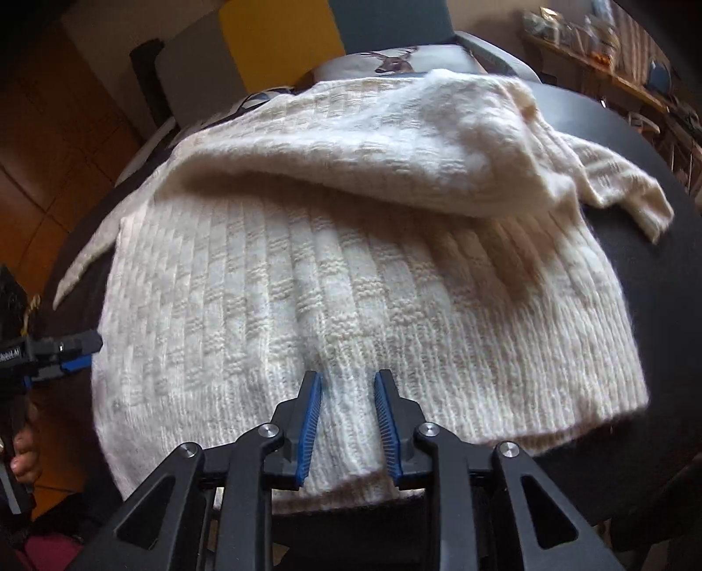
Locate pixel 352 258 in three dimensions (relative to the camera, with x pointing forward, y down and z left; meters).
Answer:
(0.145, -0.025, -0.004)

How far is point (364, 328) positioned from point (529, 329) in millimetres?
79

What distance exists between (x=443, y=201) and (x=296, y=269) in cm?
8.8

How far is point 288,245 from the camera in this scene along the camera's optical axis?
16.3cm

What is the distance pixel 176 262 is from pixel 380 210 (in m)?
0.17

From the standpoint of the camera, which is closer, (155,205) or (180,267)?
(180,267)

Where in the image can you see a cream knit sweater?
(306,281)

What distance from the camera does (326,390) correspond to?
11.6 centimetres

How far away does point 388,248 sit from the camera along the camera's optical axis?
14.3 cm

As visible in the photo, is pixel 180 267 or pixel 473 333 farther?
pixel 180 267

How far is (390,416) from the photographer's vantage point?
0.276 ft

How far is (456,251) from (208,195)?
0.743ft

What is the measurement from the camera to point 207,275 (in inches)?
6.80

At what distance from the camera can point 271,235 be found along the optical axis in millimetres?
173

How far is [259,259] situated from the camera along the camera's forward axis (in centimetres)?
16.5

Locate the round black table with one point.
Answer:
(667, 307)

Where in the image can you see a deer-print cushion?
(390, 61)

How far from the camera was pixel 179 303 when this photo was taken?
6.65 inches

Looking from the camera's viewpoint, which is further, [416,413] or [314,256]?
[314,256]

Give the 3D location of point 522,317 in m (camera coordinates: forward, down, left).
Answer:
(0.109, 0.006, -0.083)
